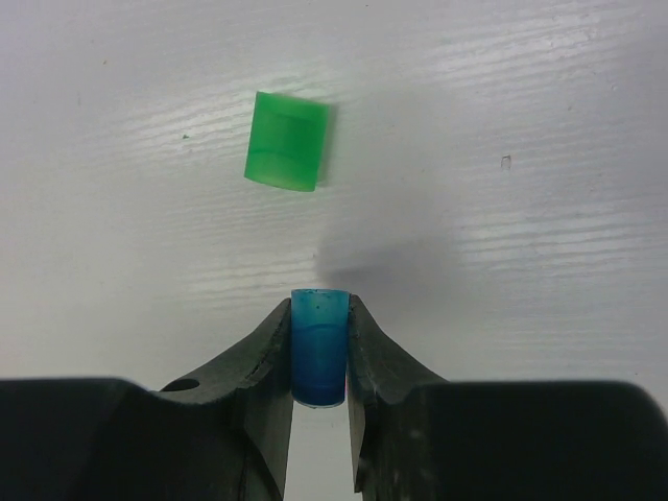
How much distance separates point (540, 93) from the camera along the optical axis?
0.441ft

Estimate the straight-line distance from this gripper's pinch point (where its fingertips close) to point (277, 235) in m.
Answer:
0.04

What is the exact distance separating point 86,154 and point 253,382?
14.7 centimetres

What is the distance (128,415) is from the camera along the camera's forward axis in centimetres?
3.3

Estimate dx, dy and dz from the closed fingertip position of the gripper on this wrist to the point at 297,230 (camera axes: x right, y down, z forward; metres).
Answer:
(-0.010, -0.028, 0.016)

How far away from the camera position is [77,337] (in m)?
0.20

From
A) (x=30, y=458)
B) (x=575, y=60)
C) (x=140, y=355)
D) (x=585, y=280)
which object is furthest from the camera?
(x=140, y=355)

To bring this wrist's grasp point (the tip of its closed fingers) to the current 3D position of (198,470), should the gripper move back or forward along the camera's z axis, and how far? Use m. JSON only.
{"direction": "back", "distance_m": 0.104}

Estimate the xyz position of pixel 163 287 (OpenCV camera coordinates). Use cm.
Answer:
(-7.8, 1.5, 18.5)

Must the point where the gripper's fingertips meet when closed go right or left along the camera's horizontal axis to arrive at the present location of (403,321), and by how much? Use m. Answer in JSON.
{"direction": "right", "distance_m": 0.033}

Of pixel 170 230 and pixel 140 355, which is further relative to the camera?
pixel 140 355

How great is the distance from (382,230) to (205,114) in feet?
0.27

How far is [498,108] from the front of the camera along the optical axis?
5.44 inches

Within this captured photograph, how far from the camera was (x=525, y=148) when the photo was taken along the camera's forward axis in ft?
0.46

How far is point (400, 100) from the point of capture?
14.3cm

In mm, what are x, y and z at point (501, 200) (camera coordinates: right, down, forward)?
(59, -19, 147)

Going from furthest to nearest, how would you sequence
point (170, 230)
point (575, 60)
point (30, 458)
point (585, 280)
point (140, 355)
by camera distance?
point (140, 355), point (170, 230), point (585, 280), point (575, 60), point (30, 458)

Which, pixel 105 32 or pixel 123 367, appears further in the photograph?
pixel 123 367

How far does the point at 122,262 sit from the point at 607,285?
199 mm

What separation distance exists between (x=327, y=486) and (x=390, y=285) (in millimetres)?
113

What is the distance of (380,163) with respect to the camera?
15.1 centimetres

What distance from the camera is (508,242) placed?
0.15m

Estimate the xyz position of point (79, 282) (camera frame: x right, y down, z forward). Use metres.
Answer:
(-0.121, 0.014, 0.193)

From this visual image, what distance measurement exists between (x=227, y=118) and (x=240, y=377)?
11.0cm

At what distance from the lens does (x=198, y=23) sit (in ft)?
0.48
